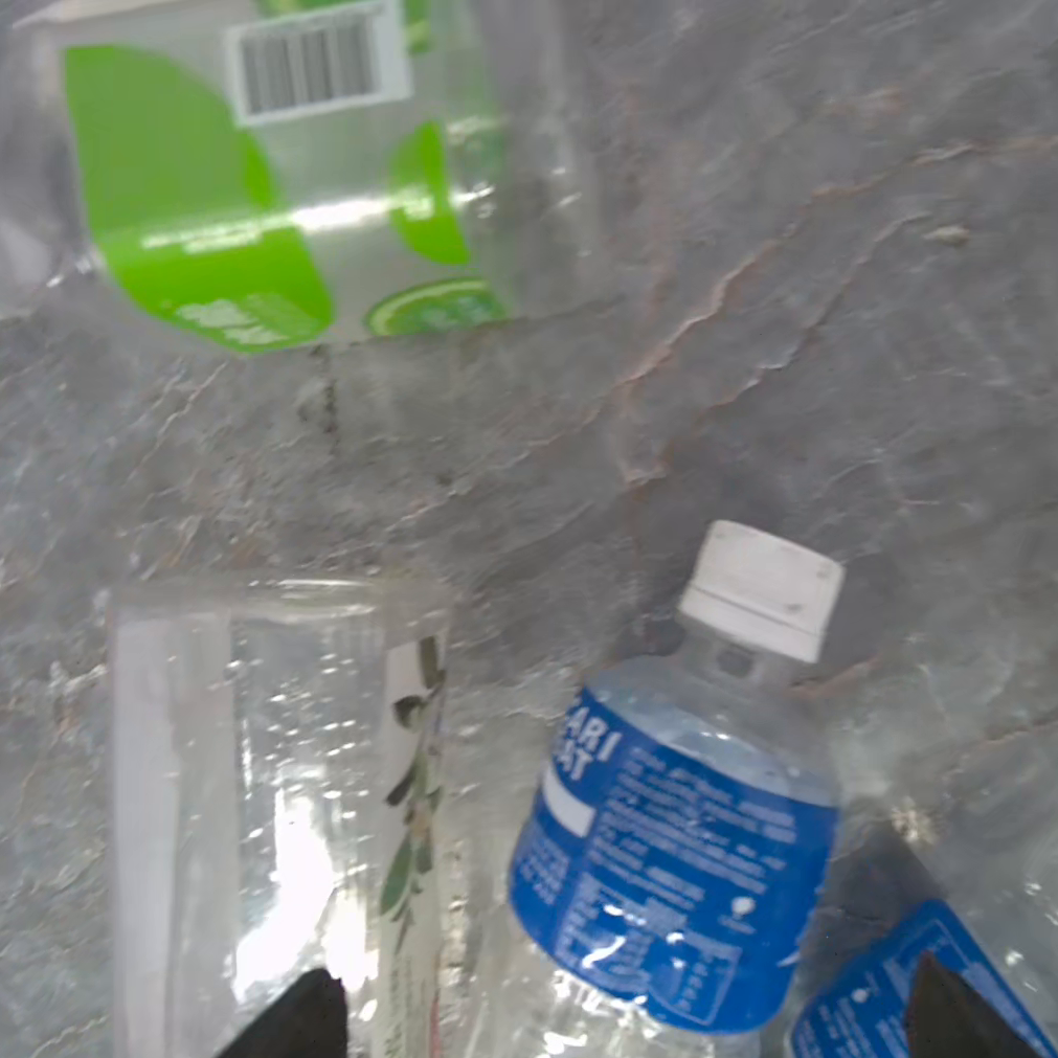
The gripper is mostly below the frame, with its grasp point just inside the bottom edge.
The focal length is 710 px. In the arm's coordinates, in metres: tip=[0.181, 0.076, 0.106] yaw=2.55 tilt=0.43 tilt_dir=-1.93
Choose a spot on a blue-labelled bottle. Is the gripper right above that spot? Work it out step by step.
Blue-labelled bottle: at (671, 859)
Spot straight below the gripper: (639, 882)
Gap right in the image ≈ 0.005 m
Gap up in the image ≈ 0.005 m
Image right, in the arm's axes = (cos(yaw), sin(yaw)) = (cos(2.55), sin(2.55)) = (-0.830, 0.558)
Image up, in the arm's axes = (-sin(yaw), cos(yaw)) = (-0.558, -0.830)
Move = gap right · image right + gap up · image up = 0.005 · (-0.830, 0.558) + 0.005 · (-0.558, -0.830) = (-0.007, -0.001) m
Target = tip + move = (0.181, 0.076) + (-0.007, -0.001) = (0.174, 0.075) m
Length of the move = √((-0.007)² + (-0.001)²) = 0.007 m
Lined up (within 0.02 m)? 0.007 < 0.02, so yes
